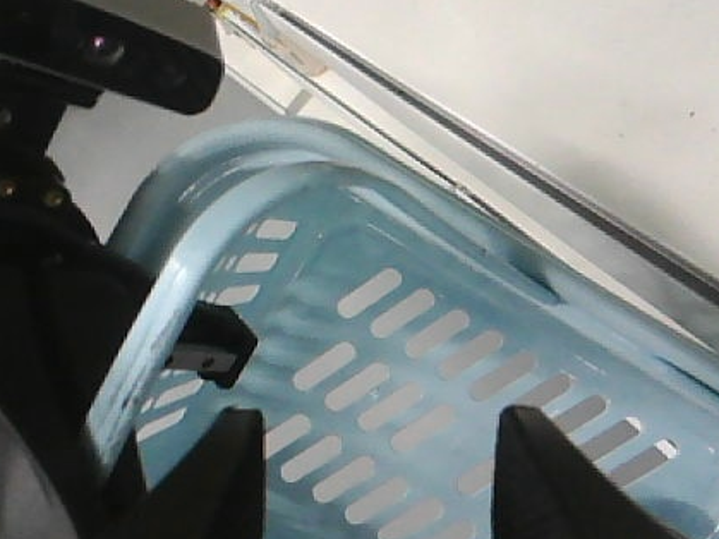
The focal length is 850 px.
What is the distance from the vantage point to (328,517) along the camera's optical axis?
13.83 inches

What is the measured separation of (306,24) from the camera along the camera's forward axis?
2.147ft

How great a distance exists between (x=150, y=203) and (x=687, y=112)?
22.7cm

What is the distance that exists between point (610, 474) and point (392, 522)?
101 mm

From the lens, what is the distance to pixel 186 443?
275 mm

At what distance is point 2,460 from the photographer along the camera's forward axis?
170mm

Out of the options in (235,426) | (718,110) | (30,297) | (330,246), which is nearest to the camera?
(235,426)

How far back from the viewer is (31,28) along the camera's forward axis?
0.649 feet

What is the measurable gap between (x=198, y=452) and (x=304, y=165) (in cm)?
9.3

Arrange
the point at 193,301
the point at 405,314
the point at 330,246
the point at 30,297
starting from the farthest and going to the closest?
the point at 405,314 > the point at 330,246 > the point at 30,297 > the point at 193,301

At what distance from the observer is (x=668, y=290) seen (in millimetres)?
319

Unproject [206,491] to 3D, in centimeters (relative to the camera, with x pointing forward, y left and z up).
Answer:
(9.2, 1.6, -2.4)

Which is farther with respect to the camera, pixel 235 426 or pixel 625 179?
pixel 625 179

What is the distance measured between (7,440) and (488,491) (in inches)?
7.22

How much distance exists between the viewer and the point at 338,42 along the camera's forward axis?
59.3 centimetres

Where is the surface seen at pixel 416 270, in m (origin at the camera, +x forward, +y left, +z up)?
(0.297, -0.020, 0.000)

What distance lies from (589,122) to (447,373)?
141 millimetres

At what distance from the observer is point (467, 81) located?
1.519ft

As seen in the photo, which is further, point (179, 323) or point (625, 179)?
point (625, 179)

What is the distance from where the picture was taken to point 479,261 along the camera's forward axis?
8.49 inches

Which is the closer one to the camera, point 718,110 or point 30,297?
point 30,297

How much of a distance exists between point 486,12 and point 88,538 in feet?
1.317

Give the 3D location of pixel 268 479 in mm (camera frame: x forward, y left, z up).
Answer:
(299, 32, -73)
